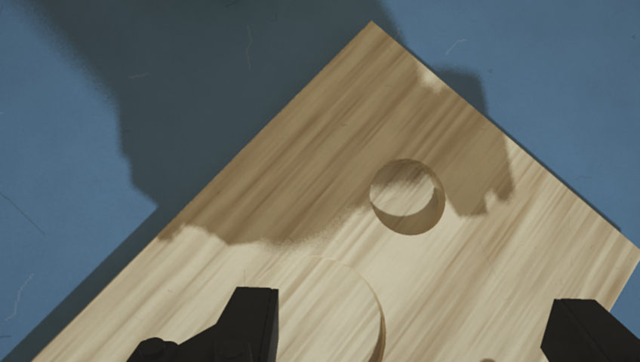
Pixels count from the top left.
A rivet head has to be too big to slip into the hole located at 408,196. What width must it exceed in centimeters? 2.7cm
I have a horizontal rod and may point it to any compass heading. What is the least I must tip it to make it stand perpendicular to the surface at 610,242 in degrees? 90 deg
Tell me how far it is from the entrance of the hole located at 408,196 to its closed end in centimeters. 0.6cm
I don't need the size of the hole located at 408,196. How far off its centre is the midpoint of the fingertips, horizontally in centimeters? 4.0cm
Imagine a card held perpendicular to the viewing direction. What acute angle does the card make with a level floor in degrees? 16 deg
